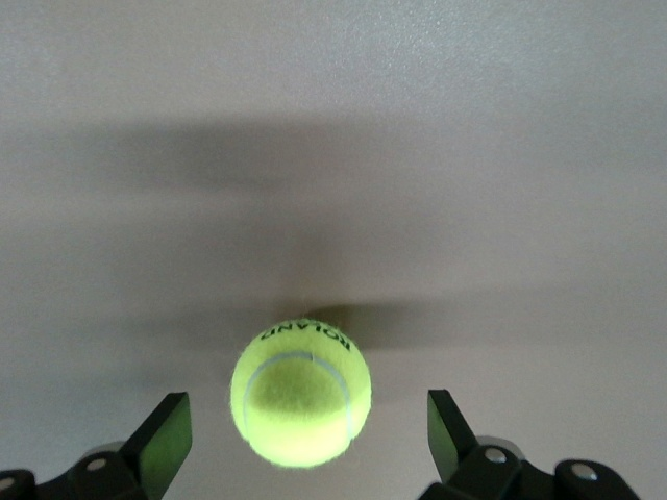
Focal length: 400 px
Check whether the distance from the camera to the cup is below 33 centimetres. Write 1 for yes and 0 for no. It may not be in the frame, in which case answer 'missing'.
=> missing
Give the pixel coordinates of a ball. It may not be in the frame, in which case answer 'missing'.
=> (300, 391)
